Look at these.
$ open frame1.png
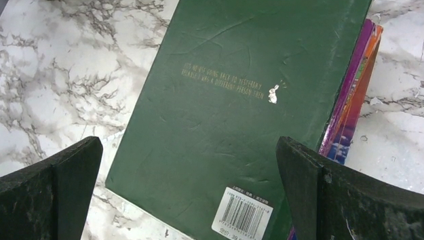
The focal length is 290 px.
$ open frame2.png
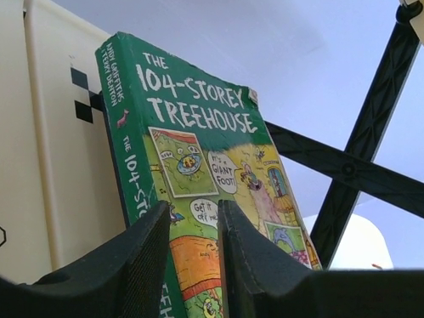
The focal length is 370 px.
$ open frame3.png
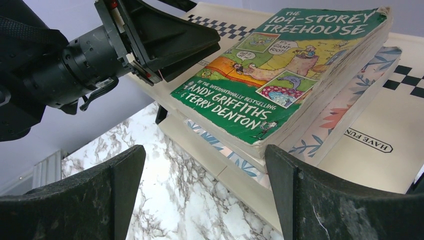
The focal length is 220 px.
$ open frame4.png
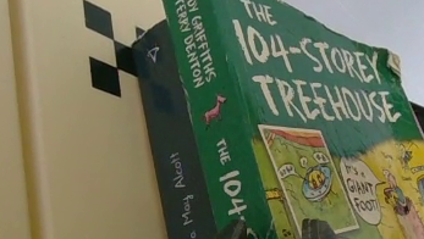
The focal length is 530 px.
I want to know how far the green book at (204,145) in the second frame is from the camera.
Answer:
22.0 cm
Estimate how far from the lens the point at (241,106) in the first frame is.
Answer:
21.9 cm
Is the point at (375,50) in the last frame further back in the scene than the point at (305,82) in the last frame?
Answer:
Yes
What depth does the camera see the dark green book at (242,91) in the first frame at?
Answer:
22.1 cm
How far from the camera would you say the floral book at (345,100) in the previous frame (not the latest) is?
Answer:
19.2 cm
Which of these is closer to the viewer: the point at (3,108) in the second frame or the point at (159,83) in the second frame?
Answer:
The point at (3,108) in the second frame
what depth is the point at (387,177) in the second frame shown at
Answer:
31.2 cm
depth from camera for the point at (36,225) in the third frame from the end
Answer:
16.3 cm
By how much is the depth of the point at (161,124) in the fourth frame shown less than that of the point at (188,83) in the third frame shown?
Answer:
3.2 cm
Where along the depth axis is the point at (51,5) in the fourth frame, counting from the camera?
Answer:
19.4 cm
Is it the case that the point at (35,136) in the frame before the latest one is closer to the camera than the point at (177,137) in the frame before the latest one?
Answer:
No
